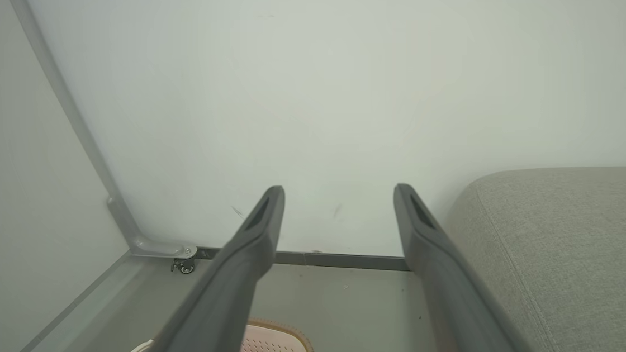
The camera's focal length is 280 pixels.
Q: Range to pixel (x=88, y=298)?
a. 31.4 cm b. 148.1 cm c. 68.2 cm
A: c
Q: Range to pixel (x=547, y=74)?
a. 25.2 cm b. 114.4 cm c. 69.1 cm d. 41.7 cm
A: d
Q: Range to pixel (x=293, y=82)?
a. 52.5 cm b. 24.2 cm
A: a
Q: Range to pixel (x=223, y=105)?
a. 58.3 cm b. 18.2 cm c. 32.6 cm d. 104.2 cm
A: a
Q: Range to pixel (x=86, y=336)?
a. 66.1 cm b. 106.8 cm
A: a
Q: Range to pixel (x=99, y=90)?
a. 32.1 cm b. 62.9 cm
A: b
